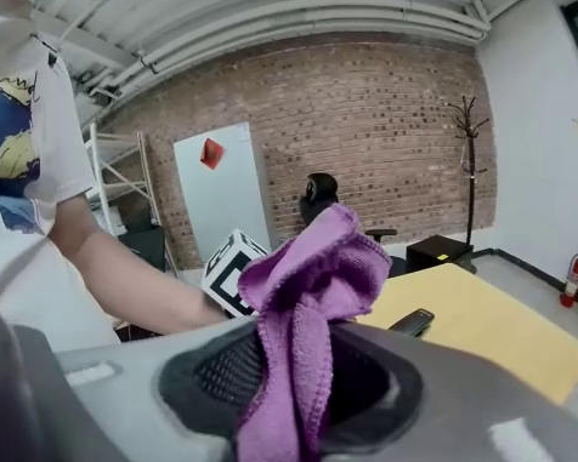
camera range to the surface at [175, 166]:
1.62 m
the surface at [156, 127] distance to camera:
1.51 m
camera depth of the surface at [409, 153]:
1.41 m
the surface at [411, 108] distance to camera:
1.29 m
depth reading for the surface at [226, 79]:
1.35 m
sensor-to-surface at [411, 167] distance:
1.45 m
depth reading for the surface at [321, 70]:
1.28 m
